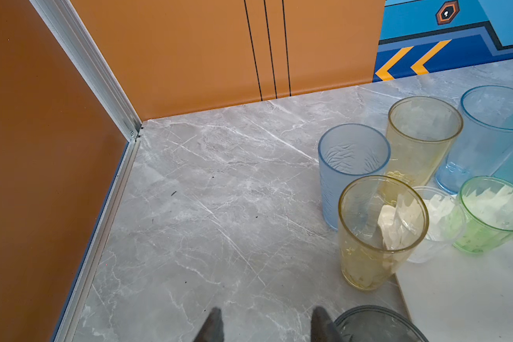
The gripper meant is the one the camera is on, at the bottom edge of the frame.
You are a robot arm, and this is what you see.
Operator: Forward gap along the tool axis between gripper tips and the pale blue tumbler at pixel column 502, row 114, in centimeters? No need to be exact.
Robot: 29 centimeters
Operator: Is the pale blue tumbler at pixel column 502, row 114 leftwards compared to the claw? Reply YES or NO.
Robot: NO
